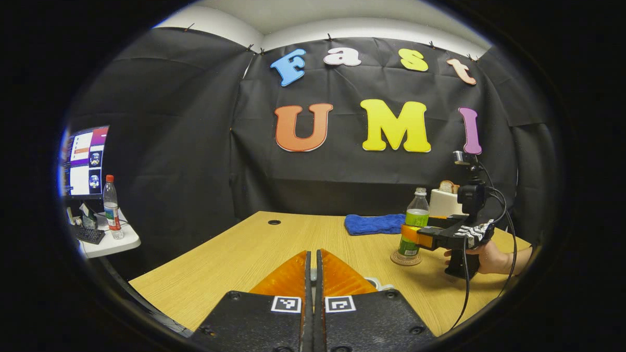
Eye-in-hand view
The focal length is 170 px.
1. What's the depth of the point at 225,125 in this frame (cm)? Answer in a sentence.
Measured from the camera, the point at 225,125 is 85.9 centimeters away.
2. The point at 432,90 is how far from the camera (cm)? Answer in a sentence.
From the lens, the point at 432,90 is about 62.5 centimeters away.
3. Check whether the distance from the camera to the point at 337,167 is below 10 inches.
Nope
